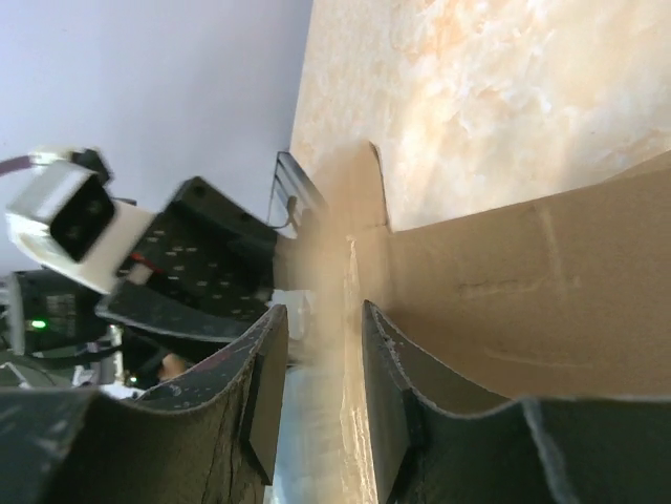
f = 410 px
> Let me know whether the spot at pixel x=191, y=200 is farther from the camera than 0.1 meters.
Yes.
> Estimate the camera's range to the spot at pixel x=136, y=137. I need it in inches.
26
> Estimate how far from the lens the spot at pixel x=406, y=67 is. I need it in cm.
36
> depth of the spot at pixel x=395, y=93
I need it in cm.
38
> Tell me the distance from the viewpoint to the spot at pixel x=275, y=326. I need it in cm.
12
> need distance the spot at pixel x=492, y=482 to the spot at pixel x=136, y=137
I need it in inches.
29
